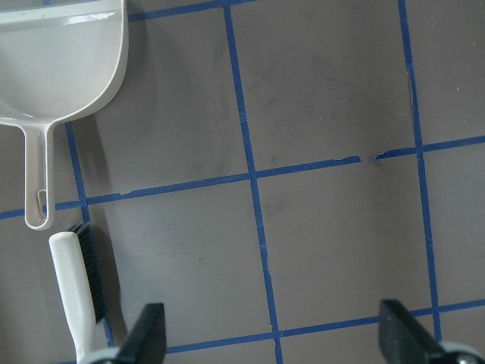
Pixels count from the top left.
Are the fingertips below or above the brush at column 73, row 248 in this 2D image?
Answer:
below
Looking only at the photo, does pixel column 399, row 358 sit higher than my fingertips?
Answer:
no
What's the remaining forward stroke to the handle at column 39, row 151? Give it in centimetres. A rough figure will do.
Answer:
about 29 centimetres
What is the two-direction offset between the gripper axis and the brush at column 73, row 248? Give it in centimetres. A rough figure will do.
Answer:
24 centimetres left, 5 centimetres down
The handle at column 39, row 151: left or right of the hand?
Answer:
left
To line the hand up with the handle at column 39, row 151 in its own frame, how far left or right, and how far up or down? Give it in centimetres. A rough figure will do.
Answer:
27 centimetres left, 7 centimetres up
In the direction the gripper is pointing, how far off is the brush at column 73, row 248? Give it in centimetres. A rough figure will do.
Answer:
about 29 centimetres
